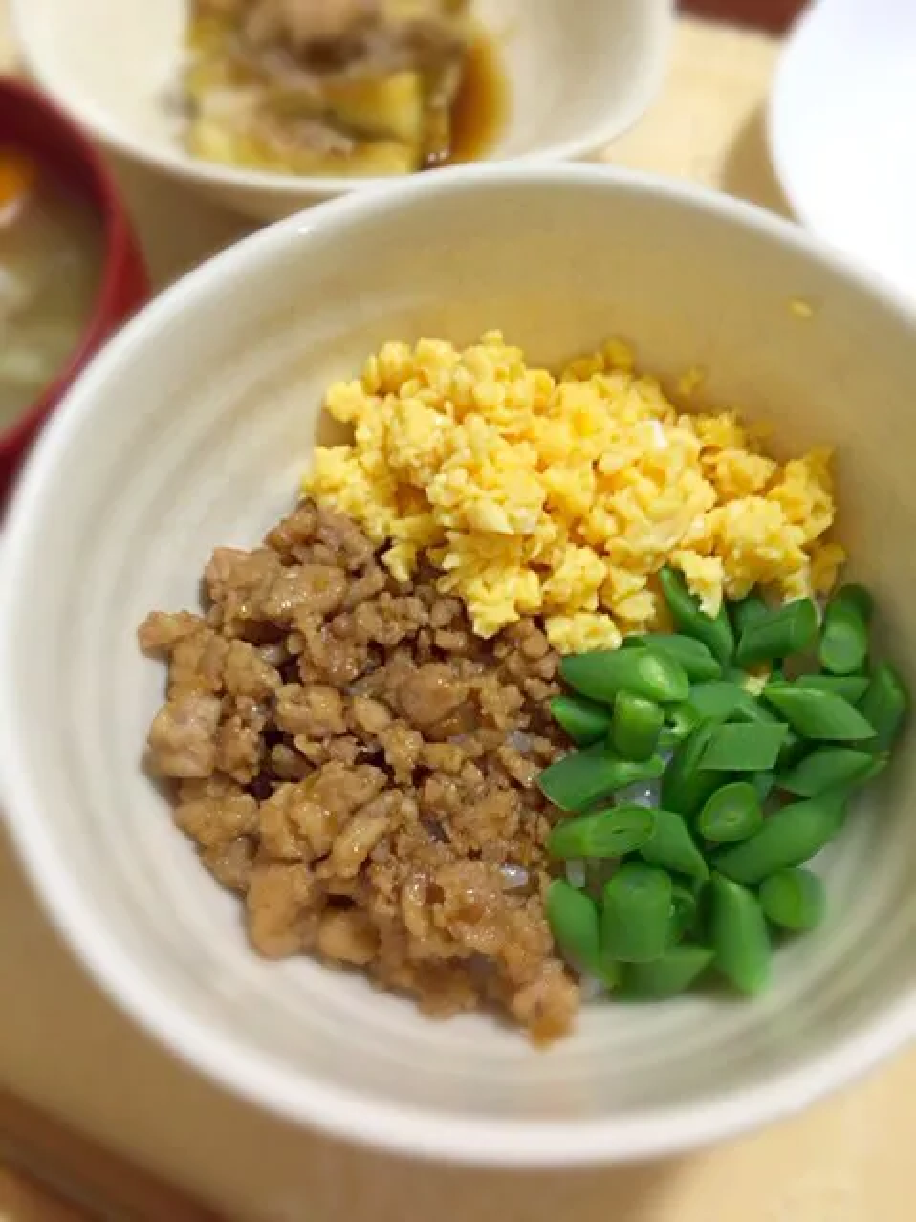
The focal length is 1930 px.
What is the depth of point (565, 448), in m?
0.312
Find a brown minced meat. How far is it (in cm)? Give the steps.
Pixel: (366, 769)
Edge pixels: (224, 547), (542, 1041)
Apparent size = sqrt((542 - 224)^2 + (1041 - 547)^2) = 588 px
Actual size ≈ 9.2 cm
Depth = focal length * actual size / apparent size = 1930 * 9.2 / 588 = 30.2 cm
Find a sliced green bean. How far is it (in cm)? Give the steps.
Pixel: (626, 676)
Edge pixels: (561, 670), (689, 681)
Apparent size = sqrt((689 - 561)^2 + (681 - 670)^2) = 128 px
Actual size ≈ 2.0 cm
Depth = focal length * actual size / apparent size = 1930 * 2.0 / 128 = 30.2 cm
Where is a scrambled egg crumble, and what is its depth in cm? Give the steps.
Pixel: (568, 488)
Edge pixels: (320, 450), (840, 549)
Apparent size = sqrt((840 - 320)^2 + (549 - 450)^2) = 529 px
Actual size ≈ 8.6 cm
Depth = focal length * actual size / apparent size = 1930 * 8.6 / 529 = 31.4 cm
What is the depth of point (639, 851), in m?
0.297
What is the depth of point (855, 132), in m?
0.417
